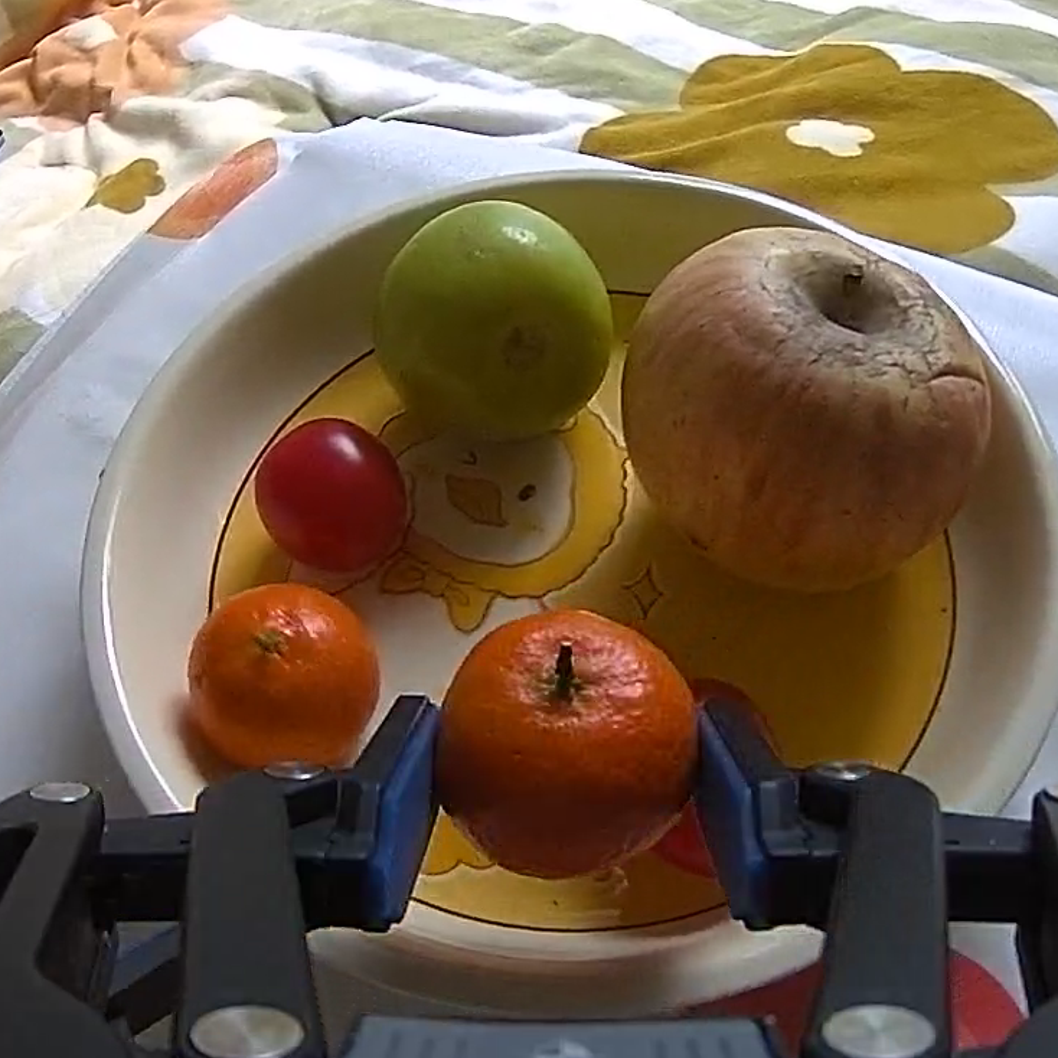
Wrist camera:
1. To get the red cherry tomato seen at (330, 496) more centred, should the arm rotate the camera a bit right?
no
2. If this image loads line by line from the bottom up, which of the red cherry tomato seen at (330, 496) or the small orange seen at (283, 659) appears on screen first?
the small orange
